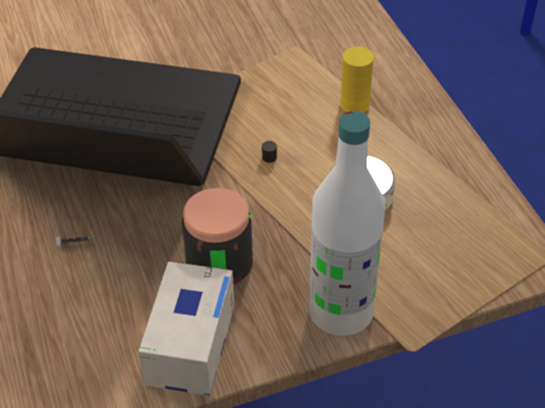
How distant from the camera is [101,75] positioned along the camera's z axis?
146.0 cm

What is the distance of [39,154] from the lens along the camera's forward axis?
4.313 ft

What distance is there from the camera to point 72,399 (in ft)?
3.64

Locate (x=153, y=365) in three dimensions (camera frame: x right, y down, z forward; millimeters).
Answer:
(-128, 175, 1086)

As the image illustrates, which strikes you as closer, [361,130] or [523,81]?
[361,130]

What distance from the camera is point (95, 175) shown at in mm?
1343

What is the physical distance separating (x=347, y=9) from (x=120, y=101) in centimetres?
40.5

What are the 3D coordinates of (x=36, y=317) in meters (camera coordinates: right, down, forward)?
(-0.278, 0.134, 1.185)

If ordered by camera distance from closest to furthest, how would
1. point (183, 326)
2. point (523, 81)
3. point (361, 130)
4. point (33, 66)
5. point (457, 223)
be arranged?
point (361, 130) < point (183, 326) < point (457, 223) < point (33, 66) < point (523, 81)

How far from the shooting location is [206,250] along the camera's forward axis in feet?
3.79

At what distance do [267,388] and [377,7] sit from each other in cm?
71.4

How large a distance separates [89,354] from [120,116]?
38.6cm

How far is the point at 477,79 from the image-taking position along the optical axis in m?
2.49

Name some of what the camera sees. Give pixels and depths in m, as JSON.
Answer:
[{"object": "cylinder", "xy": [356, 79], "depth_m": 1.370}, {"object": "jar", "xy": [218, 232], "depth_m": 1.142}]

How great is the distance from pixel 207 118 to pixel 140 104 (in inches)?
3.95

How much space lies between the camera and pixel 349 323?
1144mm

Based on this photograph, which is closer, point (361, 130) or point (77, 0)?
point (361, 130)

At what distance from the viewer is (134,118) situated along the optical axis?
1397mm
